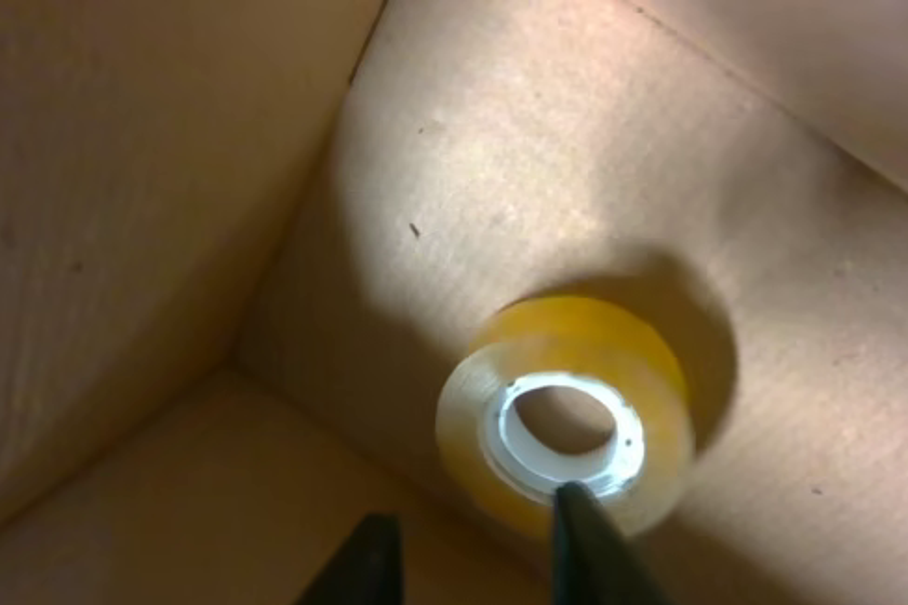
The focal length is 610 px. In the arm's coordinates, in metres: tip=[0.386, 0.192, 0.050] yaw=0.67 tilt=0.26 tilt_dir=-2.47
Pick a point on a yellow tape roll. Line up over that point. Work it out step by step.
Yellow tape roll: pixel (574, 343)
Going straight down, the gripper lands at: (515, 413)
Error right in the picture ≈ 0.011 m
Error up in the picture ≈ 0.019 m
Picture right, in the arm's axes = (cos(yaw), sin(yaw)) = (cos(0.67), sin(0.67)) = (0.784, 0.621)
Picture up, in the arm's axes = (-sin(yaw), cos(yaw)) = (-0.621, 0.784)
Move = error right × picture right + error up × picture up = 0.011 × (0.784, 0.621) + 0.019 × (-0.621, 0.784) = (-0.003, 0.022) m
Goal = tip + move = (0.386, 0.192) + (-0.003, 0.022) = (0.383, 0.214) m
Distance to move = √((-0.003)² + 0.022²) = 0.022 m
Lined up before the move (within 0.02 m)? 0.022 ≥ 0.02, so no
